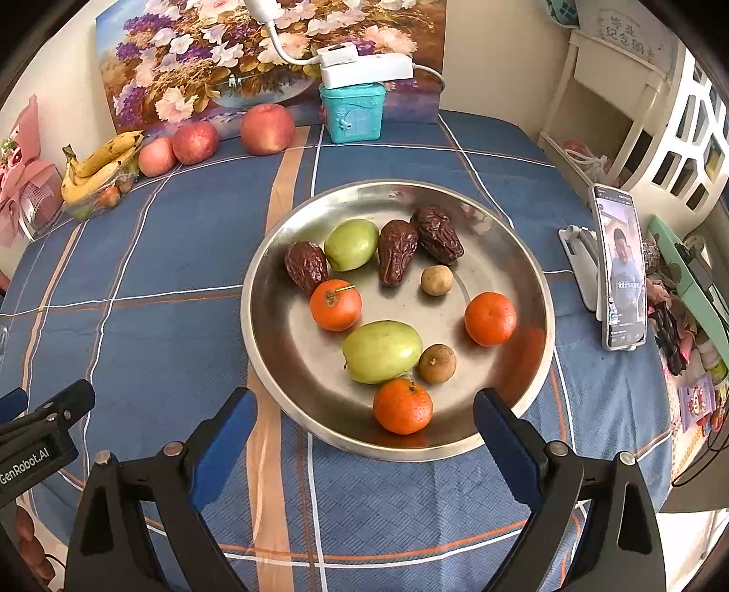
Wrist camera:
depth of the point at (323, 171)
11 inches

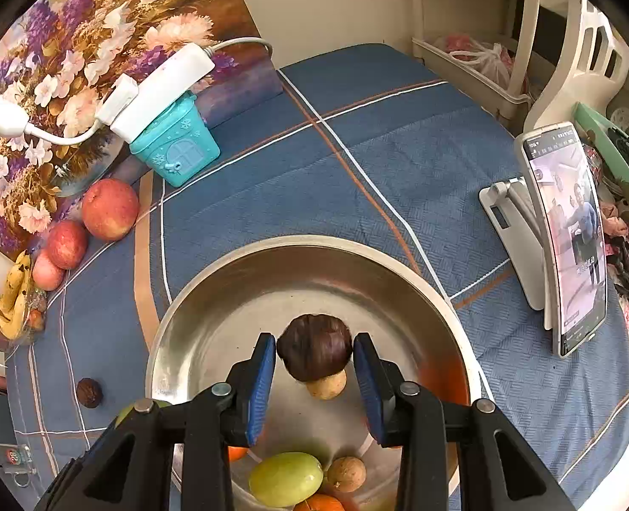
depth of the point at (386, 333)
6 inches

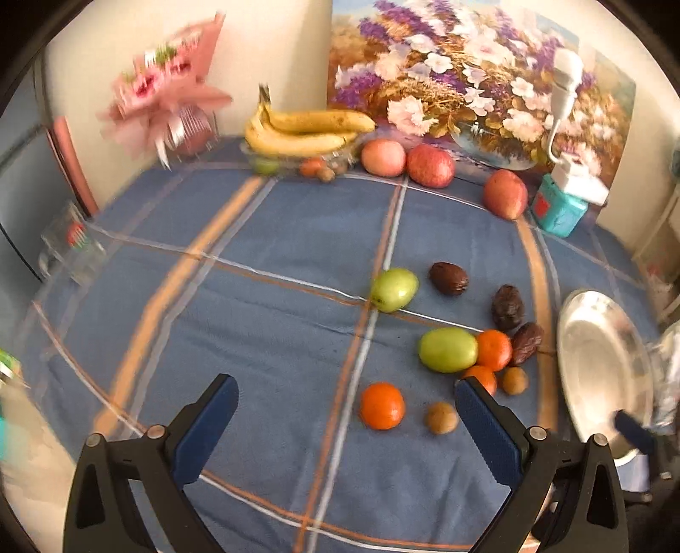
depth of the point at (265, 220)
12 inches

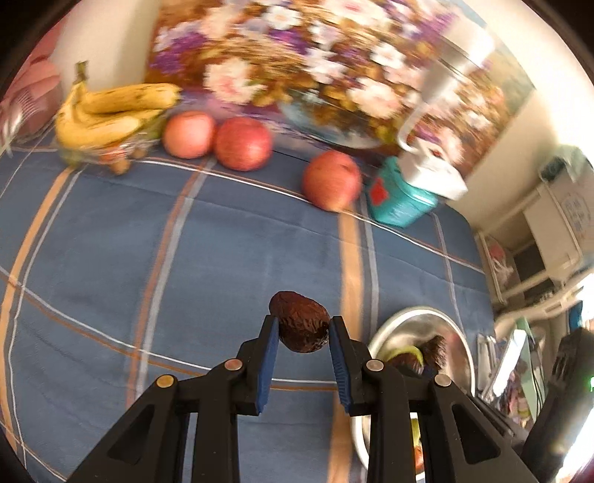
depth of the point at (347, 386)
3 inches

